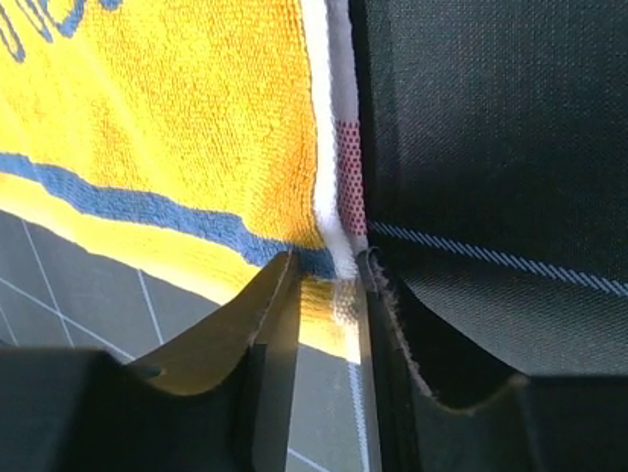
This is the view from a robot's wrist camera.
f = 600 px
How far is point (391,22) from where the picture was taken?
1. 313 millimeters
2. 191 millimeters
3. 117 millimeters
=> 3
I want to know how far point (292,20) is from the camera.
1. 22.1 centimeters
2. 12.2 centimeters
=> 2
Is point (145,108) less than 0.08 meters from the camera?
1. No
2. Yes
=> 1
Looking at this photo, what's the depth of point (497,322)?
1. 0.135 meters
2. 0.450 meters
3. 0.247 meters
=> 1
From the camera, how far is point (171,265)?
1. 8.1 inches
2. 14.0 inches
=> 1
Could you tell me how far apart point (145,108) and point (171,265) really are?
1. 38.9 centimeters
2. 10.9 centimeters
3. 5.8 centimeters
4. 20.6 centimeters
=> 3
